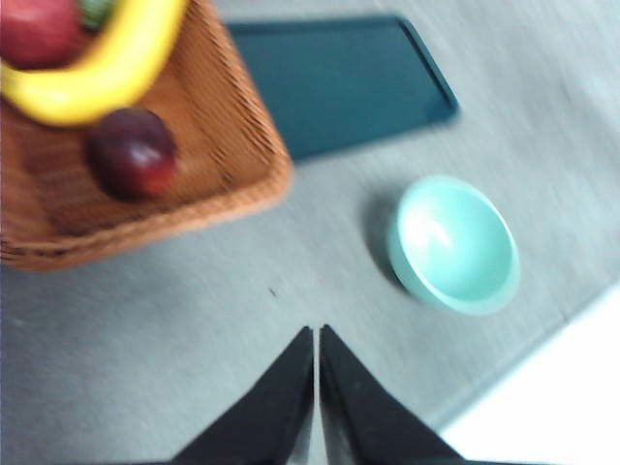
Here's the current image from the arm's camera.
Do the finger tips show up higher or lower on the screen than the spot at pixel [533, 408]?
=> higher
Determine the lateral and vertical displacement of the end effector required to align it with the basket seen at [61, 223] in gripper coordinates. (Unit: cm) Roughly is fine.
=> 18 centimetres to the left and 3 centimetres down
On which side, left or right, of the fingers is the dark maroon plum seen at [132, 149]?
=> left
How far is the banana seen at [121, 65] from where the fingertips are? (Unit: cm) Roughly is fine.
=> 28 centimetres
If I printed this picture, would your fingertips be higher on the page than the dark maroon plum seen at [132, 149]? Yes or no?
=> no
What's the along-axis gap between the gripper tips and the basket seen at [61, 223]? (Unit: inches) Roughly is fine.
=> 7 inches
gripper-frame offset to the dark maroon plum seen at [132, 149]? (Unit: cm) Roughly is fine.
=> 12 centimetres to the left, 2 centimetres up and 18 centimetres forward
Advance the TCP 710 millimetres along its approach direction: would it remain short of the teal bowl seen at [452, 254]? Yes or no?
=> no
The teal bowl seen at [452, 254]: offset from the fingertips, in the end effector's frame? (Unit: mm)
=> 134 millimetres to the right, 103 millimetres down and 300 millimetres forward
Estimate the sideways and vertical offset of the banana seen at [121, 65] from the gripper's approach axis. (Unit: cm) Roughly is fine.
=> 14 centimetres to the left and 7 centimetres up
